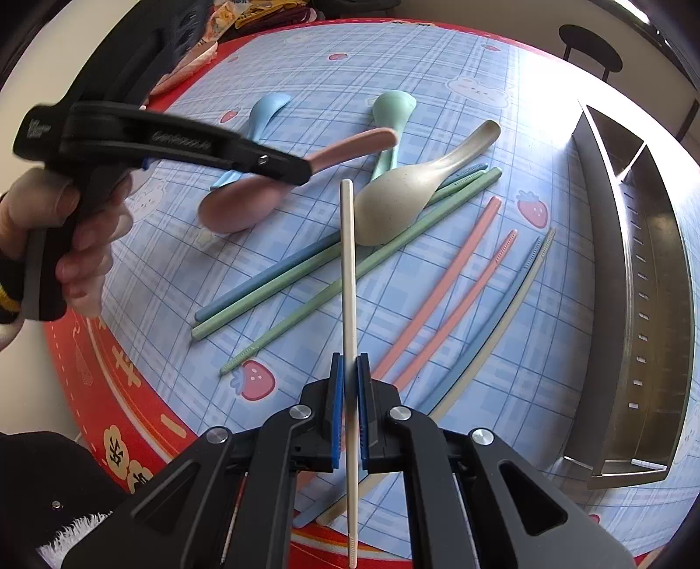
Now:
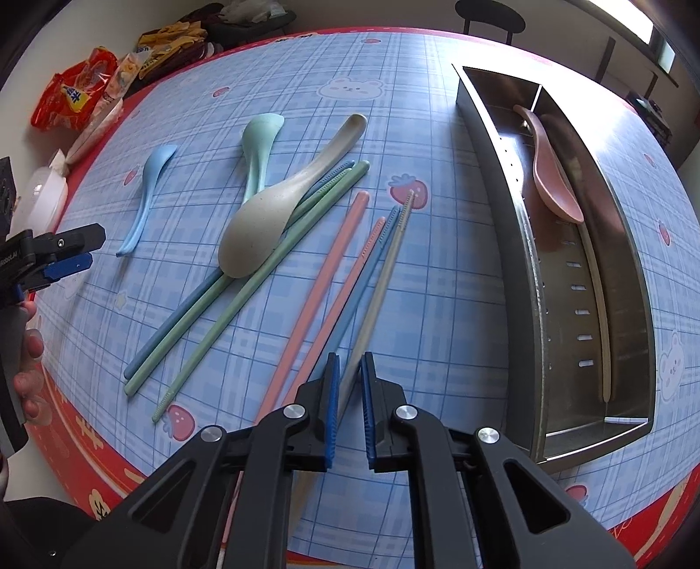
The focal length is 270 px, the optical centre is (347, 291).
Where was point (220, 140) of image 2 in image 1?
[343, 103]
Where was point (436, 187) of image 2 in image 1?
[555, 213]
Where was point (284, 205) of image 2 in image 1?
[426, 187]
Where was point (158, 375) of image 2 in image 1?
[239, 325]
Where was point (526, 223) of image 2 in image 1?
[630, 271]
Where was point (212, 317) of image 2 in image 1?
[325, 279]
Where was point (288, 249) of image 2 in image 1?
[421, 231]
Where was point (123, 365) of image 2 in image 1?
[193, 306]
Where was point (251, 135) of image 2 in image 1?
[385, 107]
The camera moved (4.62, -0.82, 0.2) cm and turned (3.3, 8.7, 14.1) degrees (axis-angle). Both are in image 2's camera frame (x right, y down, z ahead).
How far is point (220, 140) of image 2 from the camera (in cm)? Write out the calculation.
Match in image 1: (343, 103)
Lens distortion: too large to triangulate
Depth by eye ≈ 21.1 cm
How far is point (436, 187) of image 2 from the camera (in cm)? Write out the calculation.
Match in image 1: (555, 213)
Lens distortion: too large to triangulate
Depth by eye ≈ 16.0 cm
